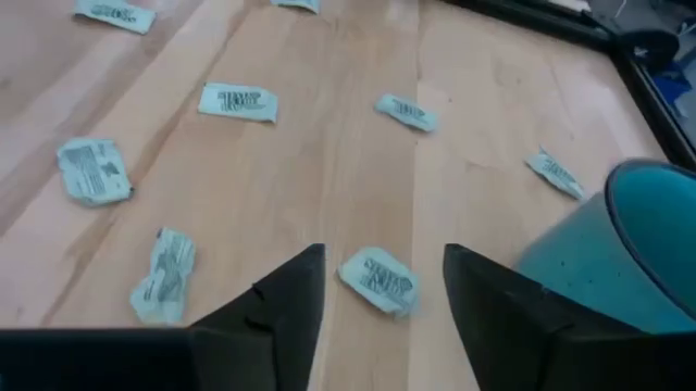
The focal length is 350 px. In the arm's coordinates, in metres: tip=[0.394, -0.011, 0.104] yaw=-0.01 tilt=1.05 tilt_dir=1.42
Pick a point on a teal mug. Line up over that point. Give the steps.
Teal mug: pixel (612, 259)
Going straight down, the gripper lands at: (322, 352)
Gap right in the image ≈ 0.128 m
Gap up in the image ≈ 0.029 m
Image right, in the arm's axes = (cos(yaw), sin(yaw)) = (cos(-0.01), sin(-0.01)) = (1.000, -0.010)
Image up, in the arm's axes = (-sin(yaw), cos(yaw)) = (0.010, 1.000)
Move = gap right × image right + gap up × image up = 0.128 × (1.000, -0.010) + 0.029 × (0.010, 1.000) = (0.128, 0.028) m
Target = tip + move = (0.394, -0.011) + (0.128, 0.028) = (0.522, 0.017) m
Distance to move = √(0.128² + 0.028²) = 0.131 m
Lined up before moving (within 0.02 m)? 0.131 ≥ 0.02, so no
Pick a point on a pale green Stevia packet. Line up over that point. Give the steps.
Pale green Stevia packet: pixel (247, 102)
Going straight down, the gripper lands at: (322, 352)
Gap right in the image ≈ -0.073 m
Gap up in the image ≈ 0.188 m
Image right, in the arm's axes = (cos(yaw), sin(yaw)) = (cos(-0.01), sin(-0.01)) = (1.000, -0.010)
Image up, in the arm's axes = (-sin(yaw), cos(yaw)) = (0.010, 1.000)
Move = gap right × image right + gap up × image up = -0.073 × (1.000, -0.010) + 0.188 × (0.010, 1.000) = (-0.071, 0.189) m
Target = tip + move = (0.394, -0.011) + (-0.071, 0.189) = (0.323, 0.178) m
Distance to move = √((-0.071)² + 0.189²) = 0.202 m
Lined up before moving (within 0.02 m)? 0.202 ≥ 0.02, so no
